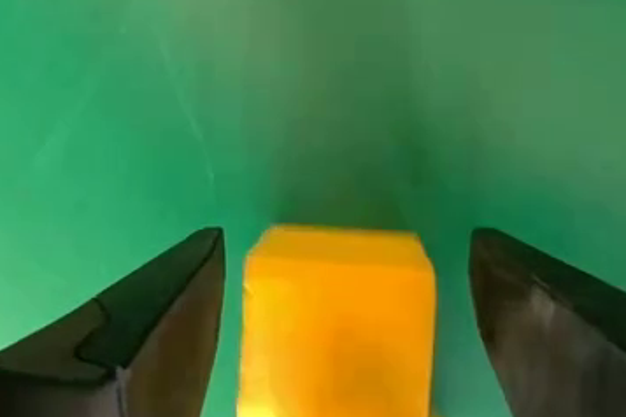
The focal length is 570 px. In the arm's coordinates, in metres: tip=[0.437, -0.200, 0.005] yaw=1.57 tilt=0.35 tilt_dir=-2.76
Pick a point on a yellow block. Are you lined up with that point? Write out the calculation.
Yellow block: at (335, 333)
Spot straight below the gripper: (354, 256)
Gap right in the image: about -0.002 m
Gap up in the image: about -0.007 m
Image right, in the arm's axes = (cos(yaw), sin(yaw)) = (cos(1.57), sin(1.57)) = (0.001, 1.000)
Image up, in the arm's axes = (-sin(yaw), cos(yaw)) = (-1.000, 0.001)
Move = gap right * image right + gap up * image up = -0.002 * (0.001, 1.000) + (-0.007) * (-1.000, 0.001) = (0.007, -0.002) m
New position = tip + move = (0.437, -0.200) + (0.007, -0.002) = (0.444, -0.202) m
Length of the move = sqrt(0.007^2 + (-0.002)^2) = 0.007 m
Lined up (within 0.02 m)? 0.007 < 0.02, so yes
